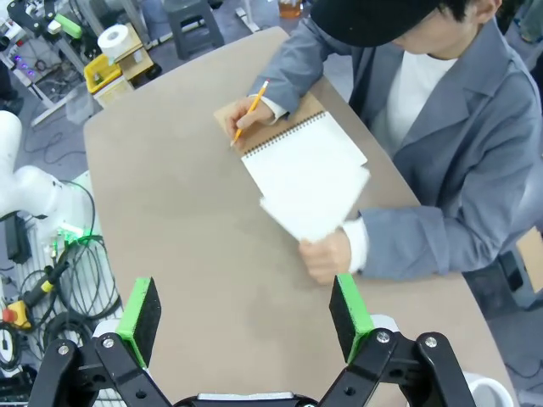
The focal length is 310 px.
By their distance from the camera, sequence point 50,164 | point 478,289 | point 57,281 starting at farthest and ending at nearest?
point 50,164 → point 478,289 → point 57,281

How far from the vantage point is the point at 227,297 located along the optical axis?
20.44 inches

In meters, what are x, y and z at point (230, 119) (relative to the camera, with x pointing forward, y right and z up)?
(0.577, -0.081, 0.176)

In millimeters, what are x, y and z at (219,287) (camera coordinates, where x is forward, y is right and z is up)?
(527, -93, -136)

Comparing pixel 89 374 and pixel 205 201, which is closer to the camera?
pixel 89 374

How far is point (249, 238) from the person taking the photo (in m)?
0.551

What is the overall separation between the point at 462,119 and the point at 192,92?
0.582 meters

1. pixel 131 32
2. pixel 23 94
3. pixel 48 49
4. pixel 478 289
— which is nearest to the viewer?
pixel 478 289

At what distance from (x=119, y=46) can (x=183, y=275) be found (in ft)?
5.448

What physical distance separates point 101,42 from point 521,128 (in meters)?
2.058

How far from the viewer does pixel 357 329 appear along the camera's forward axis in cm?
9.9

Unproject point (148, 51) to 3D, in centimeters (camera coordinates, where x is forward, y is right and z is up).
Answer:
(203.4, -95.5, 123.7)

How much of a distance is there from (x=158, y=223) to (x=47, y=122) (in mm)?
2229

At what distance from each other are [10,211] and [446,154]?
87.9 centimetres

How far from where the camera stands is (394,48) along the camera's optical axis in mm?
474

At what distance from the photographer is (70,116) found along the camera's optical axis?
1.809 m

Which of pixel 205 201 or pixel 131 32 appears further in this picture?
pixel 131 32

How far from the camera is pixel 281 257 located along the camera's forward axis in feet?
1.752

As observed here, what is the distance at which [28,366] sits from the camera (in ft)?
1.947

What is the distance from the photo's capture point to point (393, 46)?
473mm

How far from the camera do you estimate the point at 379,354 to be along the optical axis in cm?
8.4

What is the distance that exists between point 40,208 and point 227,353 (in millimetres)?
548

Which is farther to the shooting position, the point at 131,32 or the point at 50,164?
the point at 50,164
